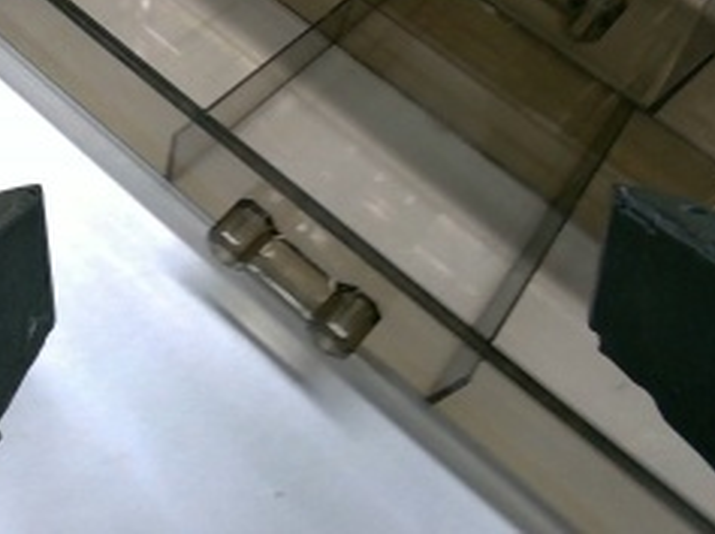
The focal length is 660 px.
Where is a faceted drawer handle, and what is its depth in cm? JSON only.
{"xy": [339, 312], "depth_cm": 11.7}
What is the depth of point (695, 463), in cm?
13.4
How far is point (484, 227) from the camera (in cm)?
15.8
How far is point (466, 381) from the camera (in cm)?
11.4
